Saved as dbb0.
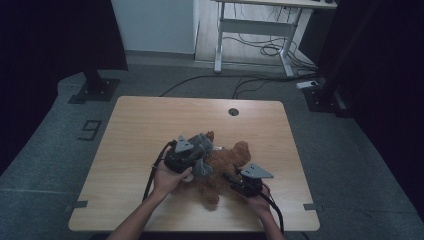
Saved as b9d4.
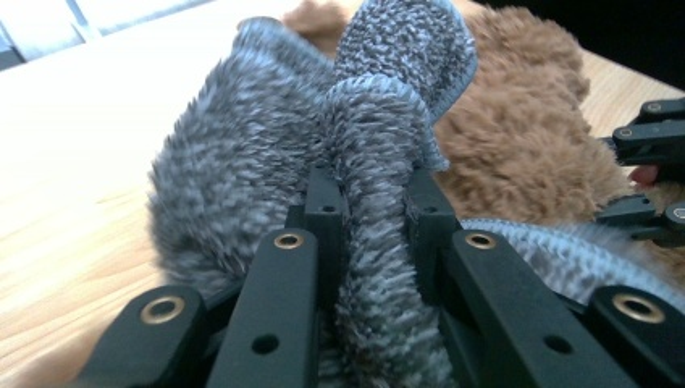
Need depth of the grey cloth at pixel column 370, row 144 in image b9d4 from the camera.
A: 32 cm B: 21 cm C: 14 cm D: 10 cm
D: 10 cm
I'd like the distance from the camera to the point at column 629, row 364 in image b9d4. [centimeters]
5 cm
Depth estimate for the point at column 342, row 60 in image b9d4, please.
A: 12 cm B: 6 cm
A: 12 cm
